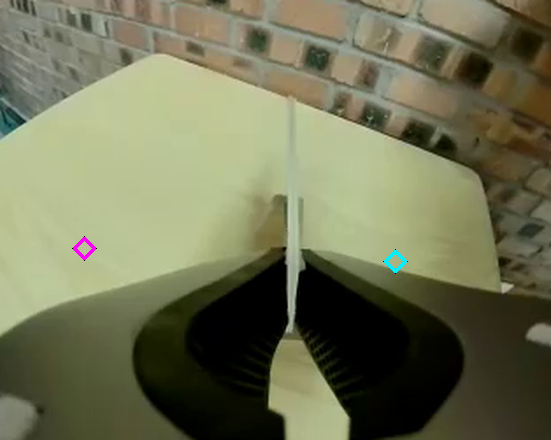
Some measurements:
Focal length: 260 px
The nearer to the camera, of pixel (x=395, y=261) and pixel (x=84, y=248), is pixel (x=84, y=248).
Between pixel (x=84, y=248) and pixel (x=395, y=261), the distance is 0.293 meters.
